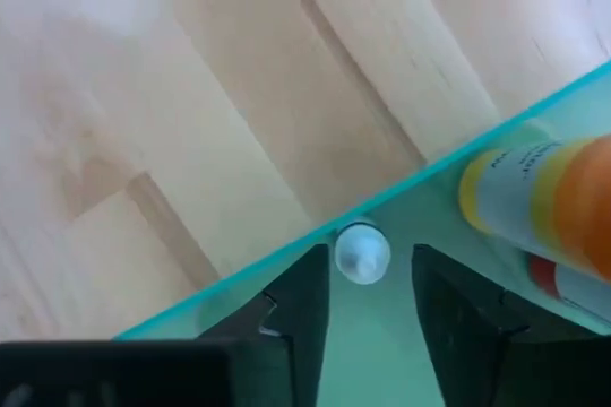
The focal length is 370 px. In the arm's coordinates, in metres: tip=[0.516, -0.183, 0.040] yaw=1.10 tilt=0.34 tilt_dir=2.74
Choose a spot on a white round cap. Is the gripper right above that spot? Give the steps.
White round cap: pixel (362, 253)
Going straight down, the gripper lands at: (380, 266)
Offset right in the picture ≈ -0.005 m
Offset up in the picture ≈ 0.004 m
Picture right, in the arm's axes = (cos(yaw), sin(yaw)) = (cos(1.10), sin(1.10)) = (0.454, 0.891)
Picture up, in the arm's axes = (-sin(yaw), cos(yaw)) = (-0.891, 0.454)
Move = offset right × picture right + offset up × picture up = -0.005 × (0.454, 0.891) + 0.004 × (-0.891, 0.454) = (-0.006, -0.003) m
New position = tip + move = (0.516, -0.183) + (-0.006, -0.003) = (0.510, -0.186) m
Distance to move = √((-0.006)² + (-0.003)²) = 0.007 m
Lined up (within 0.02 m)? 0.007 < 0.02, so yes
